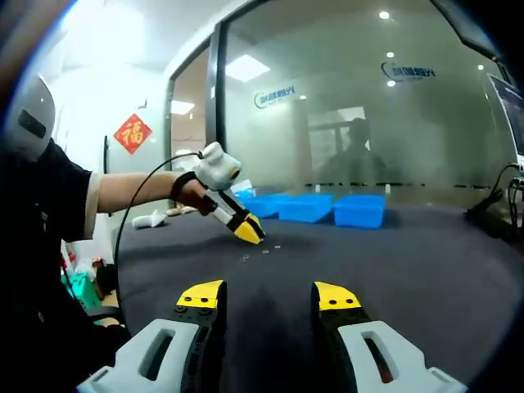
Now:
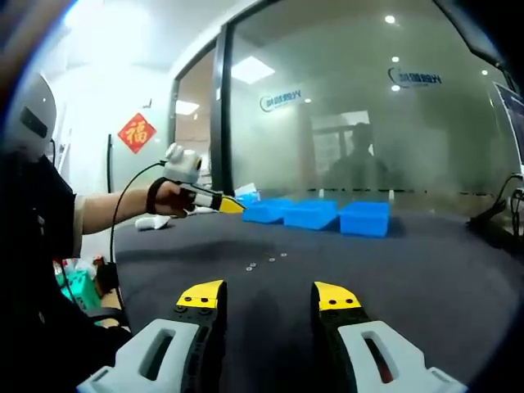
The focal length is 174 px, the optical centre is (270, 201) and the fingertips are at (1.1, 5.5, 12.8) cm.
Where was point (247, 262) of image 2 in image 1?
[241, 256]
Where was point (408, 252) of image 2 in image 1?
[405, 244]
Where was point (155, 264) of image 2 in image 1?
[153, 263]
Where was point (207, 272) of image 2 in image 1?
[206, 270]
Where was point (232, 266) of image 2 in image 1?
[230, 263]
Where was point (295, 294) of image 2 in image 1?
[293, 291]
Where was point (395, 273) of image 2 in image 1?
[391, 265]
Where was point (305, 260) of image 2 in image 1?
[301, 255]
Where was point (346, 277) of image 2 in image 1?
[346, 276]
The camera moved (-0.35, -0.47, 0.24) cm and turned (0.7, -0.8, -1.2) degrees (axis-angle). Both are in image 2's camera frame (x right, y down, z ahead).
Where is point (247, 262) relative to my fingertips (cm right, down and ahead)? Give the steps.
Match in image 1: (241, 256)
Lens distortion: small
Corrected for the turn = (241, 256) rotated by (-0.7, 0.8, 1.2) degrees = (242, 258)
Disparity in x = 242 - 247 = -5 px, too small to triangulate
Depth by eye ~ 27.5 cm
Right of the camera ~ -3.8 cm
Down from the camera ~ 10.1 cm
From the fingertips = (right, down, depth) - fingertips = (-3.8, 10.1, 27.5) - (1.1, 5.5, 12.8) = (-4.9, 4.6, 14.7) cm
Is that point where the fingertips would close? no
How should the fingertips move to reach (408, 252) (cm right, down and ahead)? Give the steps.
Match in image 1: (405, 244)
Lens distortion: too large to triangulate
Depth by eye ~ 22.5 cm
Right of the camera ~ 24.5 cm
Down from the camera ~ 9.0 cm
From the fingertips = (right, down, depth) - fingertips = (24.5, 9.0, 22.5) - (1.1, 5.5, 12.8) = (23.4, 3.5, 9.7) cm
Is that point where the fingertips would close? no
